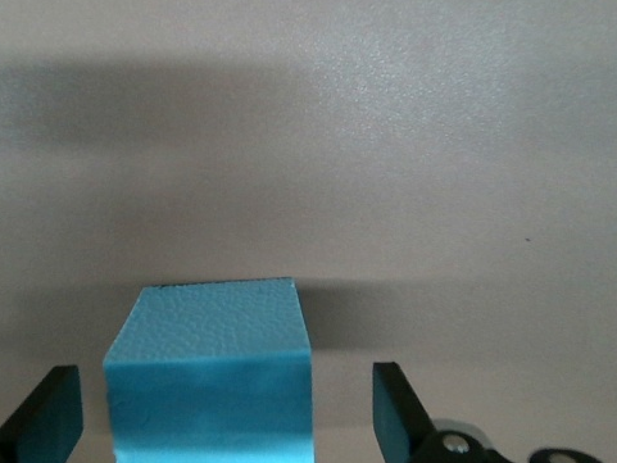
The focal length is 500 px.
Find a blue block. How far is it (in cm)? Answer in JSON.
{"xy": [208, 363], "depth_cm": 13.7}
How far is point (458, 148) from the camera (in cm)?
18.7
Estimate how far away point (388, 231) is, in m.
0.193
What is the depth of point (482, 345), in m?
0.202
